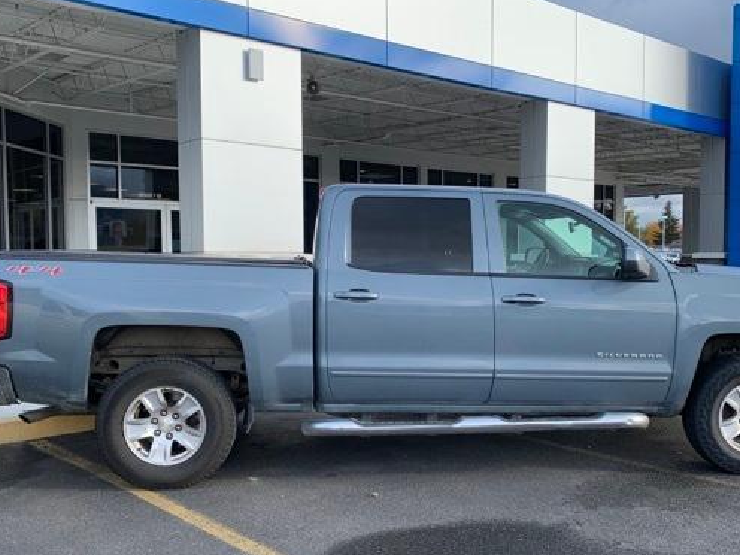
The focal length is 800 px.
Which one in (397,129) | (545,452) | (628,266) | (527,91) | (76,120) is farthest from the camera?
(397,129)

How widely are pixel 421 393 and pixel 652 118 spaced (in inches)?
583

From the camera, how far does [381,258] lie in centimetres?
545

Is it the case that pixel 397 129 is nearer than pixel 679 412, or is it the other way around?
pixel 679 412

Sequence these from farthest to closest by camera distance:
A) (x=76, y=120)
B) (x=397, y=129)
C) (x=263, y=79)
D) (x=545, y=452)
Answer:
1. (x=397, y=129)
2. (x=76, y=120)
3. (x=263, y=79)
4. (x=545, y=452)

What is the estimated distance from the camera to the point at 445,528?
459cm

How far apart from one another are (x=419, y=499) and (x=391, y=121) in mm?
17753

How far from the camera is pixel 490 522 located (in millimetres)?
4683

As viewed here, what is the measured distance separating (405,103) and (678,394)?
14.1m

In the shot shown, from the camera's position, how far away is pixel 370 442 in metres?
6.62

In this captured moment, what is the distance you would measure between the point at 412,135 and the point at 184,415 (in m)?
19.8

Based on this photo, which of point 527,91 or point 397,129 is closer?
point 527,91

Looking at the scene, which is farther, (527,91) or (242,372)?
(527,91)

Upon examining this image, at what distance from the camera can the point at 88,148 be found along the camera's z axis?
19.5 meters

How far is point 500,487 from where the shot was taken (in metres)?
5.36

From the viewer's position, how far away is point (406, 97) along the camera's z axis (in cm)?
1813

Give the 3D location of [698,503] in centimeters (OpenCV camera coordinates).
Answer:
(210, 144, 497)

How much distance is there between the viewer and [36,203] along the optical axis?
60.4ft

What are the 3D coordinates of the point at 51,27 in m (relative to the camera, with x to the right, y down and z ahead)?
(-5.09, -4.00, 13.22)

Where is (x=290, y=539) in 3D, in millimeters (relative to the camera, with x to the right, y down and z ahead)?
(-449, 1474, 4483)

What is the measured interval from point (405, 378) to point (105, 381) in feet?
6.79

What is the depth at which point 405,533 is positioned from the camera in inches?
179

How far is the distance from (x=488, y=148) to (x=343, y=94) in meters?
10.6
